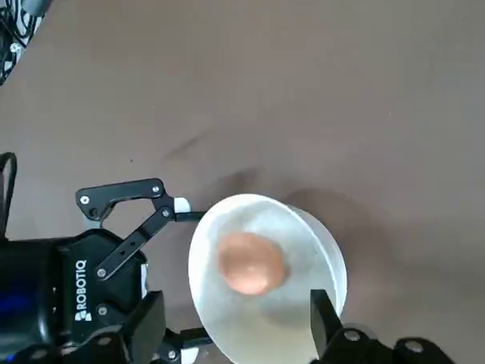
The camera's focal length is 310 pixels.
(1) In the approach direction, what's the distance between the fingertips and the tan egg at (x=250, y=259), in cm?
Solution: The tan egg at (x=250, y=259) is 5.9 centimetres ahead.
